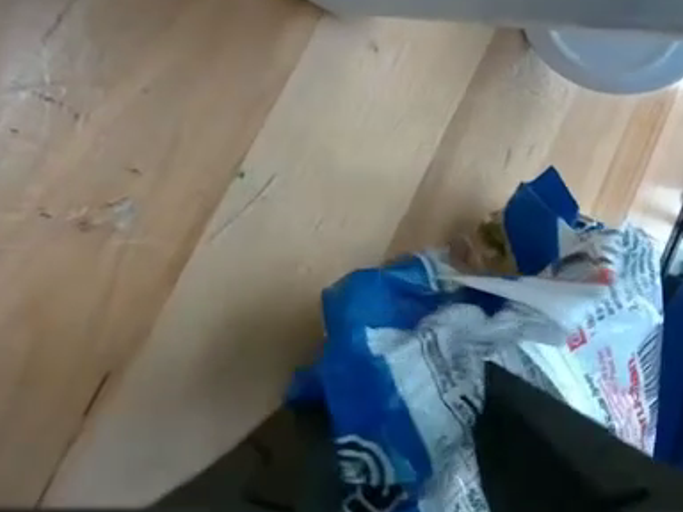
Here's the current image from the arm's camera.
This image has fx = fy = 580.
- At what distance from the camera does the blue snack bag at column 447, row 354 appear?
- ~3.6in
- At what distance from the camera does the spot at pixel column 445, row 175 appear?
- ~5.3in
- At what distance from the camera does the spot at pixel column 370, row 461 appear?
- ~3.3in
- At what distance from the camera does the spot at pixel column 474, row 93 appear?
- ~5.3in
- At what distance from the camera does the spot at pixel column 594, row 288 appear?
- ~4.6in
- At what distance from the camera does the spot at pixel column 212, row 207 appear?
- ~3.7in
